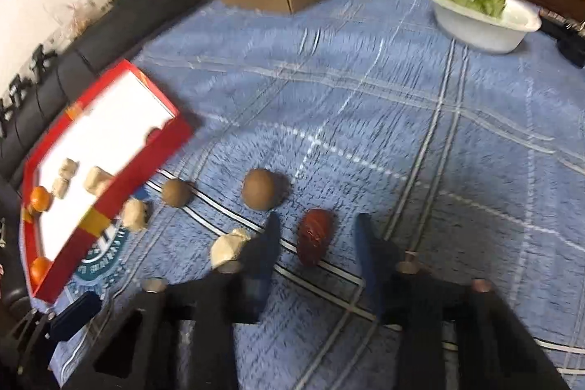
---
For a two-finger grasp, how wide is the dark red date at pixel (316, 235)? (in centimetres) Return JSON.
{"estimate_cm": 1.9}
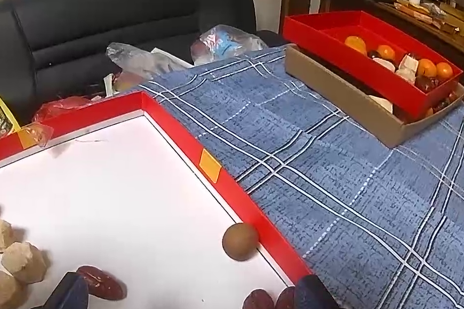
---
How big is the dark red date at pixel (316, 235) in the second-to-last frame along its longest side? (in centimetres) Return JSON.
{"estimate_cm": 3.3}
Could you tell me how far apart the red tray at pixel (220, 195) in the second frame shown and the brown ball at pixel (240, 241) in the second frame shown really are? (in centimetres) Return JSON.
{"estimate_cm": 5.1}
